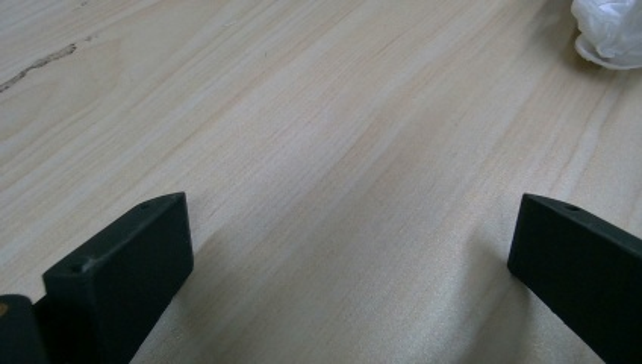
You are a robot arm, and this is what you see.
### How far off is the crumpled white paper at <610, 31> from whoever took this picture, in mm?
I'd say 116 millimeters.

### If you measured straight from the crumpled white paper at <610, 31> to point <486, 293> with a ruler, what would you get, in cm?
About 10 centimeters, straight-line.

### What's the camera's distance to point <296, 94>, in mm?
It's about 129 millimeters away.

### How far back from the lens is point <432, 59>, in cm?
Approximately 14 centimeters.

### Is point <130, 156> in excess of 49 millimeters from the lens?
yes

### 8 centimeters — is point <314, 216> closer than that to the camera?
no

